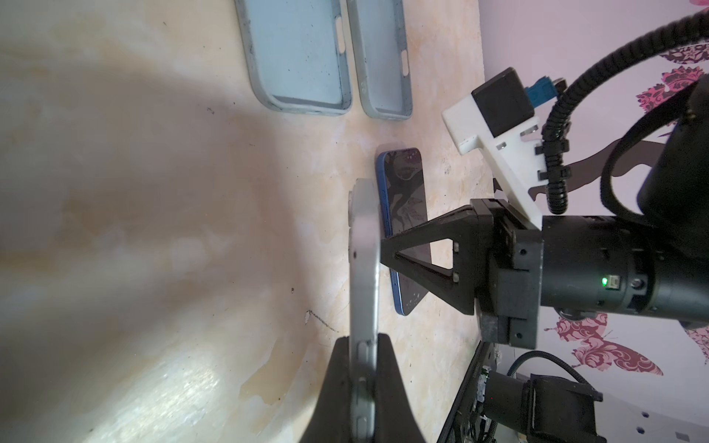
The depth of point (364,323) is 2.6 inches.
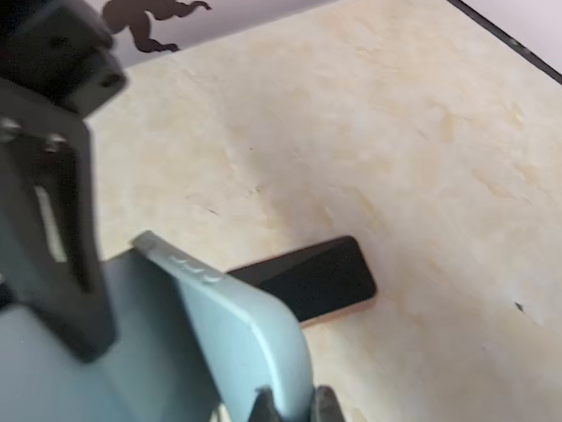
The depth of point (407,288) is 17.7 inches.
